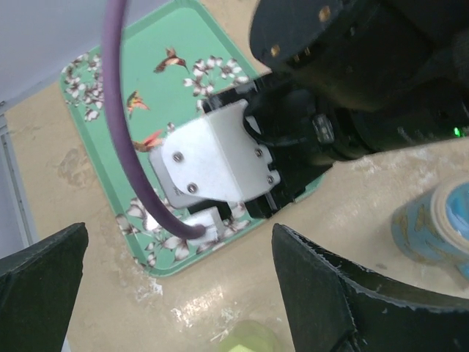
[request] In which lateral direction, left or right, does the blue butterfly mug at <446, 225> sit relative to the gripper?
[reply] To grasp the blue butterfly mug at <446, 225>, the jaws have to slide right.
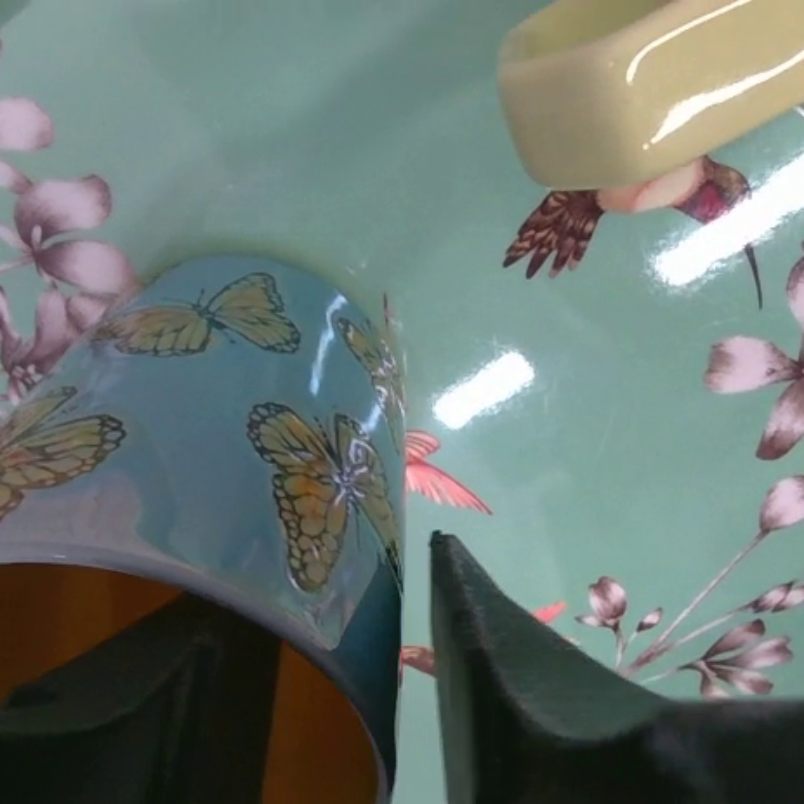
[request] In which lateral direction, left or right, does the handle at <638, 79> sit relative to the gripper?
[reply] To grasp the handle at <638, 79>, the jaws have to slide right.
